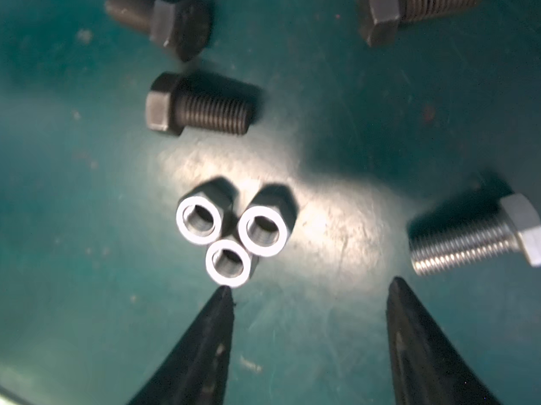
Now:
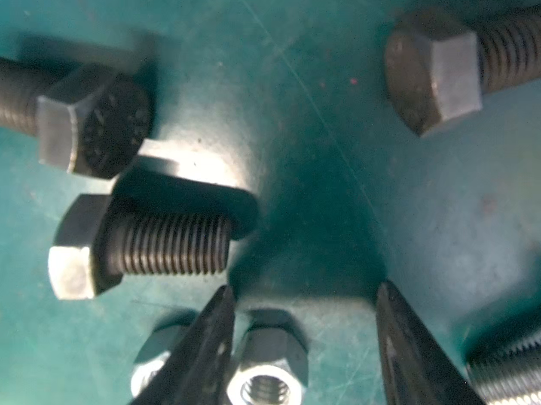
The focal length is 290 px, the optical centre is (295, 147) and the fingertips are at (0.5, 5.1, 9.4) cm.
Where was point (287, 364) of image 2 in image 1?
[279, 210]
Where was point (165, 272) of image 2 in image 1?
[208, 128]
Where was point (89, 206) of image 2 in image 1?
[169, 77]
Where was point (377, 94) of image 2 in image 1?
[353, 26]
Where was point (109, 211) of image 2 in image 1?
[180, 83]
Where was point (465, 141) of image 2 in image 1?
[411, 61]
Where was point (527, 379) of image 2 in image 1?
[448, 244]
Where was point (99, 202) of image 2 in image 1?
[175, 76]
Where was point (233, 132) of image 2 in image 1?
[259, 47]
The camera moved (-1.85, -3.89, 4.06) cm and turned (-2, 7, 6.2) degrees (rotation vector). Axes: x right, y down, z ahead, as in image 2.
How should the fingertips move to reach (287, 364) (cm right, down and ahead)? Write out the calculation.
In image 1: (279, 210)
Lens distortion: small
Without the rotation = (279, 210) rotated by (2, -7, -6.2) degrees = (250, 204)
Disparity in y = 204 - 364 = -160 px
Pixels from centre = 204 - 147 = 57 px
Depth = (focal length × move down - pixels from centre × move ahead) / disparity = (290 × (-3.89) - 57 × 4.06) / (-160) = (-1128.1 - 231.42) / (-160) = -1359.52 / (-160) = 8.5 cm
Right of the camera ≈ -0.2 cm
Down from the camera ≈ 6.0 cm
Offset = (right, down, depth) - fingertips = (-0.2, 6.0, 8.5) - (0.5, 5.1, 9.4) = (-0.7, 0.9, -0.9) cm
If I closed now, would that point be between the fingertips? yes
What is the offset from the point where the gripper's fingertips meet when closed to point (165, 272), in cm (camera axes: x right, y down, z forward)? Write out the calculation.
In image 1: (208, 128)
Lens distortion: small
Without the rotation = (208, 128) rotated by (2, -7, -6.2) degrees = (165, 129)
Disparity in y = 129 - 272 = -143 px
Pixels from centre = 129 - 147 = -18 px
Depth = (focal length × move down - pixels from centre × move ahead) / disparity = (290 × (-3.89) - (-18) × 4.06) / (-143) = (-1128.1 - (-73.08)) / (-143) = -1055.02 / (-143) = 7.4 cm
Right of the camera ≈ -3.4 cm
Down from the camera ≈ 3.0 cm
Offset = (right, down, depth) - fingertips = (-3.4, 3.0, 7.4) - (0.5, 5.1, 9.4) = (-3.9, -2.1, -2.0) cm
If I closed now, would that point be between the fingertips? no
